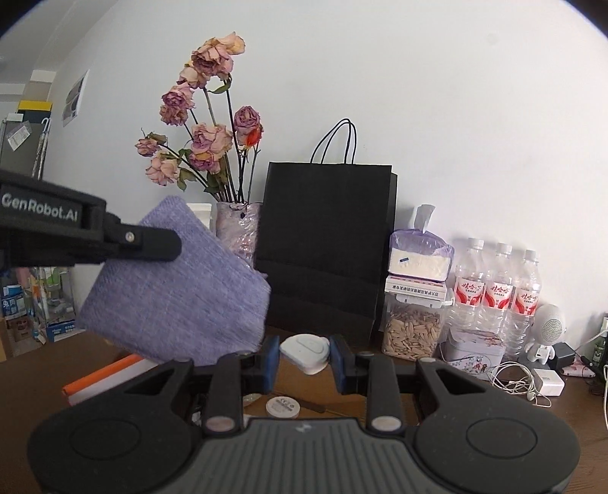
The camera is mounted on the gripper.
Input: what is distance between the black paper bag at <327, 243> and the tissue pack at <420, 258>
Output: 16.8 centimeters
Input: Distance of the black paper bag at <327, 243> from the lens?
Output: 50.1 centimeters
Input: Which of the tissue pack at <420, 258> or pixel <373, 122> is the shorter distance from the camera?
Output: The tissue pack at <420, 258>
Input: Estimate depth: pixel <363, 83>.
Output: 51.1 centimeters
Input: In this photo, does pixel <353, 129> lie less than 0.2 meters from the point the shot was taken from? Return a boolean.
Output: False
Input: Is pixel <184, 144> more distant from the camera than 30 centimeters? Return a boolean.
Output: True
